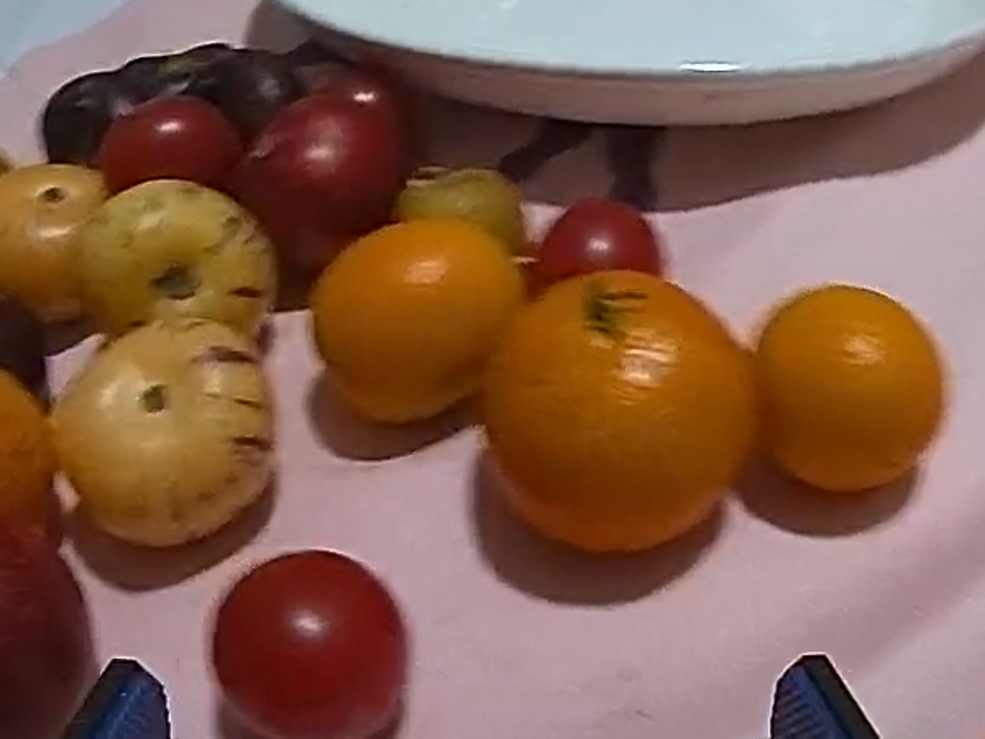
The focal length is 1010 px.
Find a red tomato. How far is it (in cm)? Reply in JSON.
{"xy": [307, 629], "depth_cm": 13.7}
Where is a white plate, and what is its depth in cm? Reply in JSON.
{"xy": [636, 0], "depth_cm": 30.4}
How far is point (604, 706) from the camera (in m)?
0.149
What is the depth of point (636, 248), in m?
0.191
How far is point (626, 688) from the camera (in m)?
0.151
